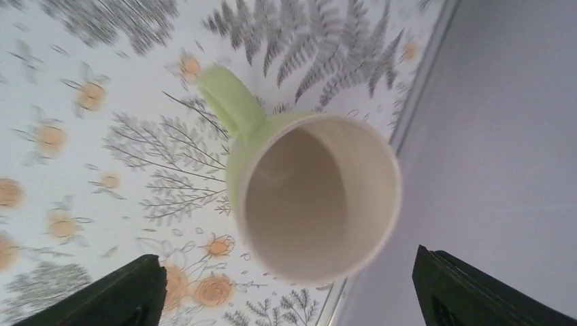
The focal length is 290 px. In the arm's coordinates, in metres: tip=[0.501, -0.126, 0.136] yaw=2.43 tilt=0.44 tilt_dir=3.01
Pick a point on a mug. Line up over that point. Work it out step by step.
Mug: at (313, 174)
Spot straight below the gripper: (232, 177)
Gap right in the picture ≈ 0.055 m
Gap up in the picture ≈ 0.002 m
Picture right, in the arm's axes = (cos(yaw), sin(yaw)) = (cos(2.43), sin(2.43)) = (-0.757, 0.653)
Picture up, in the arm's axes = (-sin(yaw), cos(yaw)) = (-0.653, -0.757)
Move = gap right × picture right + gap up × picture up = 0.055 × (-0.757, 0.653) + 0.002 × (-0.653, -0.757) = (-0.043, 0.034) m
New position = tip + move = (0.501, -0.126) + (-0.043, 0.034) = (0.458, -0.092) m
Distance to move = √((-0.043)² + 0.034²) = 0.055 m
Lined up to begin with (within 0.02 m)? 0.055 ≥ 0.02, so no
